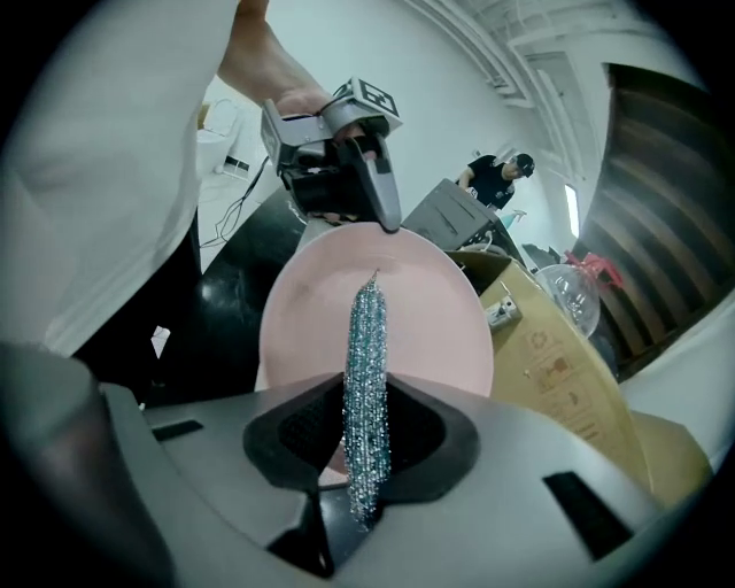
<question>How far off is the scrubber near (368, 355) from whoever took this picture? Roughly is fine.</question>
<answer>0.09m</answer>
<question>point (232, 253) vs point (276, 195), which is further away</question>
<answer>Point (276, 195)</answer>
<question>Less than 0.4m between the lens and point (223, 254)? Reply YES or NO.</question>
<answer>YES</answer>
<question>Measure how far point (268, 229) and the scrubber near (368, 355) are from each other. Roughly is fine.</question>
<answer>0.25m</answer>
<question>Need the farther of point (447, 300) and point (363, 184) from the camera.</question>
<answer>Point (447, 300)</answer>
